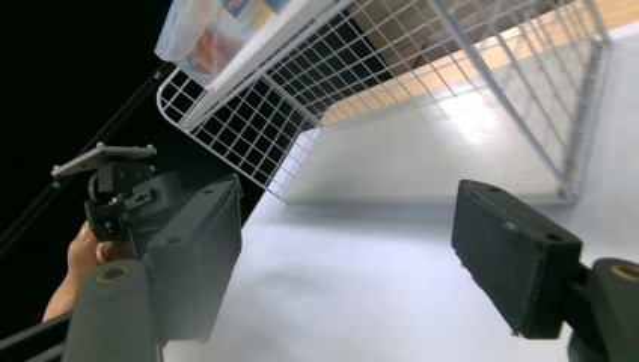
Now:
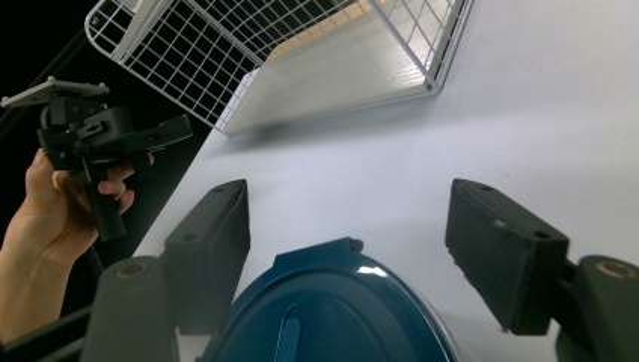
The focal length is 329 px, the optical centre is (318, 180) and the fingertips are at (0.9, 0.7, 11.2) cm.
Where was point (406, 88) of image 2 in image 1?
[527, 191]
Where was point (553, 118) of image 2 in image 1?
out of view
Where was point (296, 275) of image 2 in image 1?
out of view
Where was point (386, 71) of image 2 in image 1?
[492, 164]
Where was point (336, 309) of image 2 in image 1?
out of view
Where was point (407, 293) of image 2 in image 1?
out of view
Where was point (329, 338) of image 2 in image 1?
out of view
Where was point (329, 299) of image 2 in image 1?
out of view
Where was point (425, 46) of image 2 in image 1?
[547, 138]
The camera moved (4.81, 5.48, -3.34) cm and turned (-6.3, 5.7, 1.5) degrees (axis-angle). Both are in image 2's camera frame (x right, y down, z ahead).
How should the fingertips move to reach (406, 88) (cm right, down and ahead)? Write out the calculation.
Same point in image 1: (527, 191)
Lens distortion: small
Corrected for the turn = (527, 191) rotated by (6.3, -5.7, -1.5) degrees = (484, 150)
Shift in x = 484 − 406 = 78 px
Pixels from centre = 484 − 318 = 166 px
Depth = (focal length × move right − pixels from centre × move ahead) / shift = (329 × 4.81 − 166 × (-3.34)) / 78 = (1582.49 − (-554.44)) / 78 = 2136.93 / 78 = 27.4 cm
Right of the camera = (x − centre x) × depth / focal length = (406 − 318) × 27.4 / 329 = 7.3 cm
Down from the camera = (y − centre y) × depth / focal length = (88 − 180) × 27.4 / 329 = -7.7 cm
From the fingertips = (right, down, depth) − fingertips = (7.3, -7.7, 27.4) − (0.9, 0.7, 11.2) = (6.4, -8.4, 16.2) cm
Between the fingers? no
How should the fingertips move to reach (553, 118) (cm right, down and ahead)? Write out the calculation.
Same point in image 1: out of view, so can't triangulate
Estimated depth ≈ 18.1 cm
Right of the camera ≈ 13.1 cm
Down from the camera ≈ -3.5 cm
From the fingertips = (right, down, depth) − fingertips = (13.1, -3.5, 18.1) − (0.9, 0.7, 11.2) = (12.2, -4.2, 6.9) cm
Between the fingers? no
